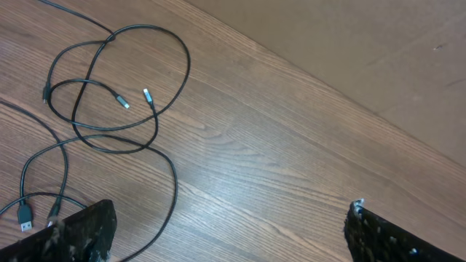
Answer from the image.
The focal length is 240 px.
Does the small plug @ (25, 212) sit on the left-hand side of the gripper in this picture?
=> Yes
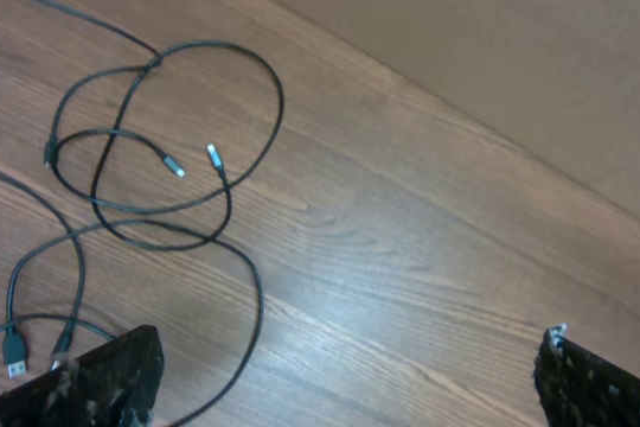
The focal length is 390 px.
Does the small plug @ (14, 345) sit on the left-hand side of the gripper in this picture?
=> Yes
